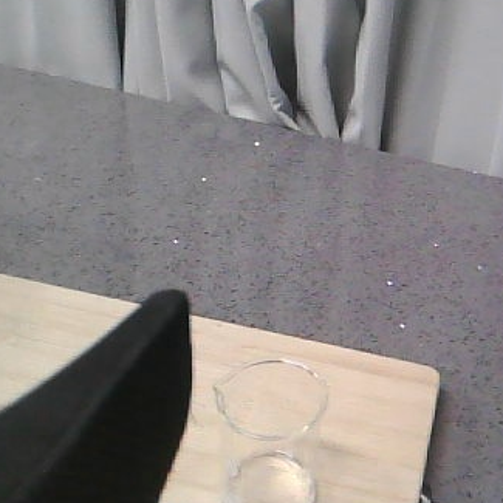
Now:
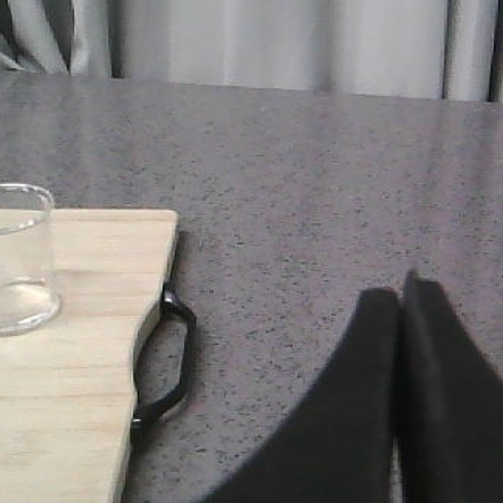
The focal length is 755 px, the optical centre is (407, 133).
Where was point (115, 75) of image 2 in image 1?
[382, 147]
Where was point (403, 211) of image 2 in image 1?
out of view
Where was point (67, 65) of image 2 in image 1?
[339, 132]
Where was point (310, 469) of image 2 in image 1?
on the gripper
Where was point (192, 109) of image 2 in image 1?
[455, 205]
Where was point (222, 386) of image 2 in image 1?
out of view
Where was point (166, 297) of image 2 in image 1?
out of view
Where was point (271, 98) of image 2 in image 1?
out of view
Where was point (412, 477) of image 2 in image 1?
on the gripper
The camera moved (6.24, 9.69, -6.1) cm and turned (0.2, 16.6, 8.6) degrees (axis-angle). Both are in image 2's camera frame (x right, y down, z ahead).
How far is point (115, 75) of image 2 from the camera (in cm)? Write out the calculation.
In image 1: (382, 147)
Lens distortion: small
Without the rotation = (382, 147) rotated by (-0.2, -16.6, -8.6) degrees = (158, 171)
Shift in y = 171 - 75 = 96 px
Pixels from centre = 171 - 133 = 38 px
Depth = (focal length × move down - pixels from centre × move ahead) / shift = (755 × 9.69 - 38 × (-6.1)) / 96 = (7315.95 - (-231.8)) / 96 = 7547.75 / 96 = 78.6 cm
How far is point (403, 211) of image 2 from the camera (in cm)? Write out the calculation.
In image 1: out of view, so can't triangulate
Depth ≈ 57.2 cm
